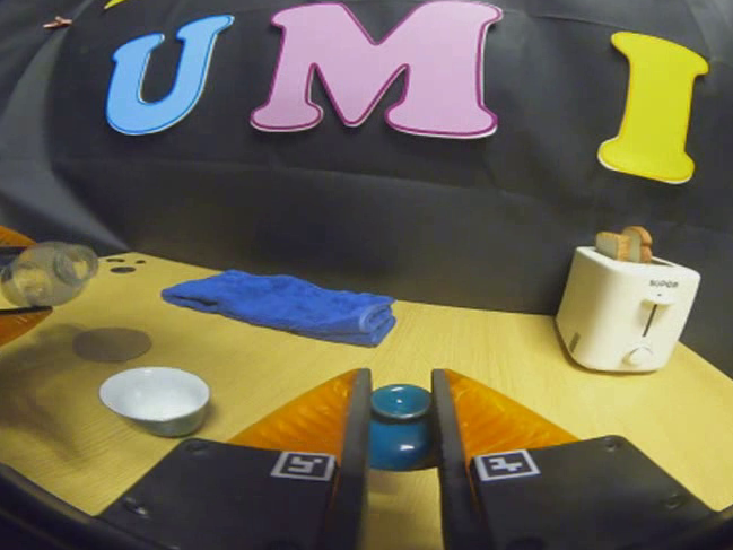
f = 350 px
Prompt: I'd like the distance from the camera to point [451, 276]. Report lengths in cm.
Response: roughly 51.8 cm

Prompt: I'd like the distance from the camera to point [200, 341]. Report lengths in cm.
Response: roughly 35.6 cm

Prompt: I'd like the distance from the camera to point [272, 245]. Report lengths in cm.
Response: roughly 56.1 cm

